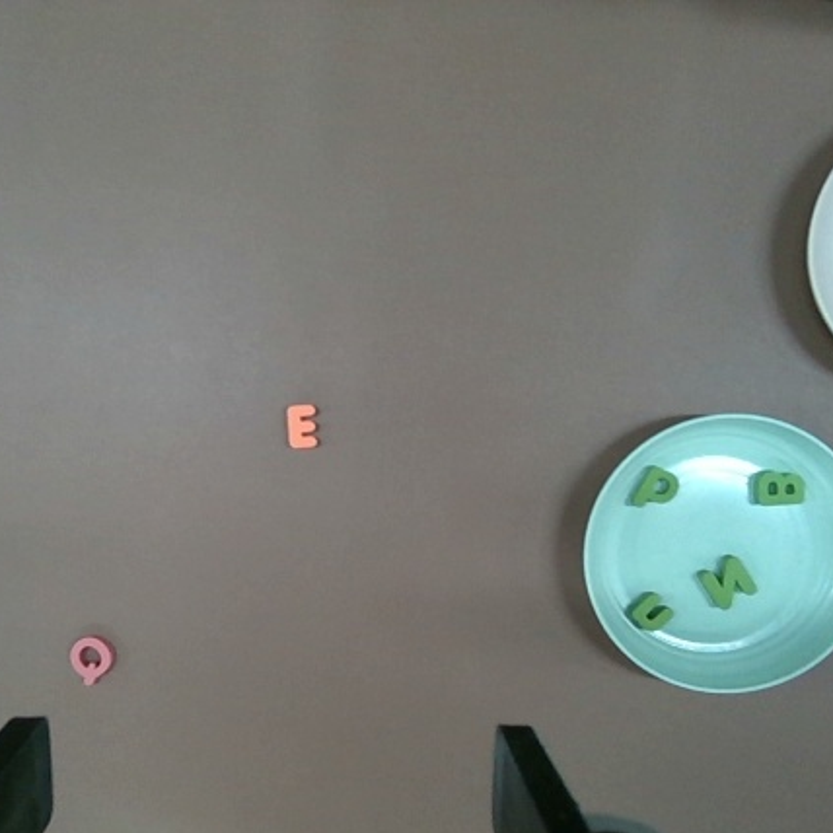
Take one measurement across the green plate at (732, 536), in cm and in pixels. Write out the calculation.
Actual size ≈ 19.8 cm
Edges: (729, 415), (729, 691)
Size in pixels = 691 - 415 = 276 px
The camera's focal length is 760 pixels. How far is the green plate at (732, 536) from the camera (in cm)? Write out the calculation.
Distance from the camera = focal length * actual size / size in pixels = 760 * 19.8 / 276 = 54.5 cm
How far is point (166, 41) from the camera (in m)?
0.553
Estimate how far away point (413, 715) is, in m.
0.578
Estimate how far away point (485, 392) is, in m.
0.554
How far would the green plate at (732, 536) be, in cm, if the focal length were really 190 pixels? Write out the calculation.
Distance from the camera = focal length * actual size / size in pixels = 190 * 19.8 / 276 = 13.6 cm
